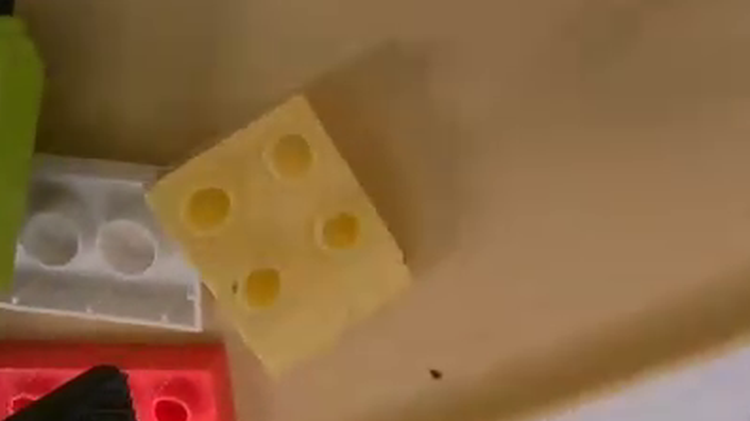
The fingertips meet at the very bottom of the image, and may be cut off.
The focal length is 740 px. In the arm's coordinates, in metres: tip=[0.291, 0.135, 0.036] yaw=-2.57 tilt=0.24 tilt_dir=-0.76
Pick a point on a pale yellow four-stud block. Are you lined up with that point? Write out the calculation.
Pale yellow four-stud block: at (284, 227)
Going straight down, the gripper lands at: (464, 231)
Error right in the picture ≈ -0.032 m
Error up in the picture ≈ 0.010 m
Picture right, in the arm's axes = (cos(yaw), sin(yaw)) = (cos(-2.57), sin(-2.57)) = (-0.841, -0.541)
Picture up, in the arm's axes = (-sin(yaw), cos(yaw)) = (0.541, -0.841)
Move = error right * picture right + error up * picture up = -0.032 * (-0.841, -0.541) + 0.010 * (0.541, -0.841) = (0.032, 0.009) m
Goal = tip + move = (0.291, 0.135) + (0.032, 0.009) = (0.323, 0.144) m
Length of the move = sqrt(0.032^2 + 0.009^2) = 0.033 m
Lined up (within 0.02 m)? 0.033 >= 0.02, so no
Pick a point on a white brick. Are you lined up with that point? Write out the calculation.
White brick: at (106, 242)
Going straight down, the gripper lands at: (464, 231)
Error right in the picture ≈ -0.074 m
Error up in the picture ≈ 0.000 m
Picture right, in the arm's axes = (cos(yaw), sin(yaw)) = (cos(-2.57), sin(-2.57)) = (-0.841, -0.541)
Picture up, in the arm's axes = (-sin(yaw), cos(yaw)) = (0.541, -0.841)
Move = error right * picture right + error up * picture up = -0.074 * (-0.841, -0.541) + 0.000 * (0.541, -0.841) = (0.062, 0.040) m
Goal = tip + move = (0.291, 0.135) + (0.062, 0.040) = (0.353, 0.175) m
Length of the move = sqrt(0.062^2 + 0.040^2) = 0.074 m
Lined up (within 0.02 m)? 0.074 >= 0.02, so no
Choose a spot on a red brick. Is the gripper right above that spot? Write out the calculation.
Red brick: at (184, 414)
Going straight down, the gripper lands at: (464, 231)
Error right in the picture ≈ -0.062 m
Error up in the picture ≈ -0.043 m
Picture right, in the arm's axes = (cos(yaw), sin(yaw)) = (cos(-2.57), sin(-2.57)) = (-0.841, -0.541)
Picture up, in the arm's axes = (-sin(yaw), cos(yaw)) = (0.541, -0.841)
Move = error right * picture right + error up * picture up = -0.062 * (-0.841, -0.541) + (-0.043) * (0.541, -0.841) = (0.029, 0.070) m
Goal = tip + move = (0.291, 0.135) + (0.029, 0.070) = (0.320, 0.205) m
Length of the move = sqrt(0.029^2 + 0.070^2) = 0.076 m
Lined up (within 0.02 m)? 0.076 >= 0.02, so no
